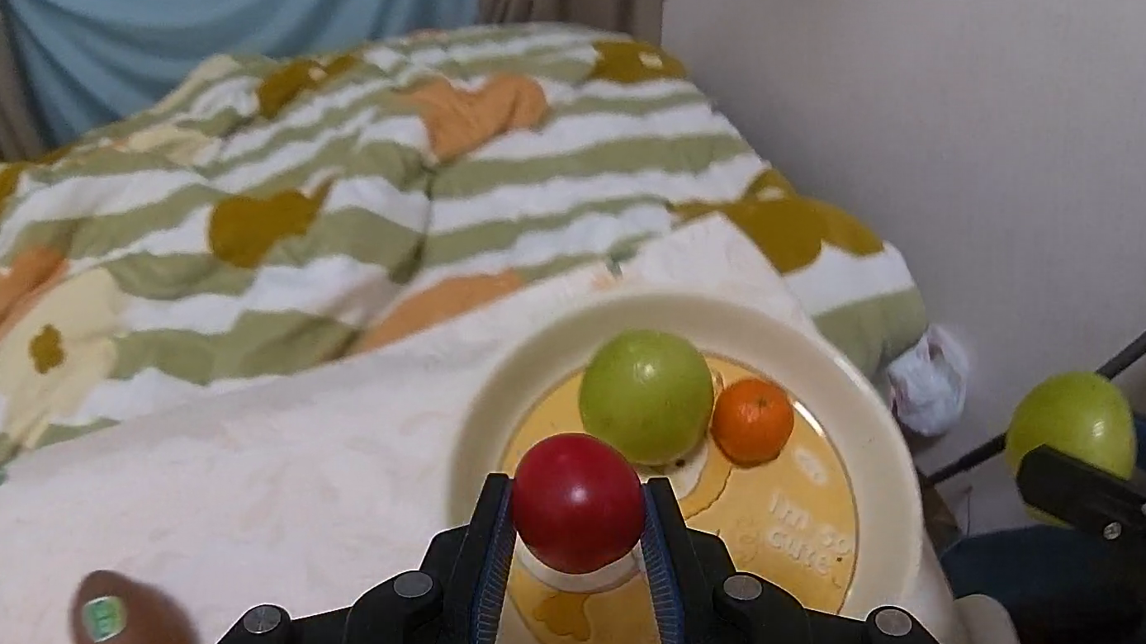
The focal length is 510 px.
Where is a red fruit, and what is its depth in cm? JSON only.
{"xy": [580, 502], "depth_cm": 10.3}
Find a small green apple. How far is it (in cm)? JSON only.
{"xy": [647, 397], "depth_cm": 18.3}
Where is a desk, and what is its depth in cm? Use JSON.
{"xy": [253, 484], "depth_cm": 19.6}
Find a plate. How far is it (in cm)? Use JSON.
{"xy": [873, 434], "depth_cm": 20.3}
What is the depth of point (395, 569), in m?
0.185
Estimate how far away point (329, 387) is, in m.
0.234
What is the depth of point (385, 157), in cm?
54.9
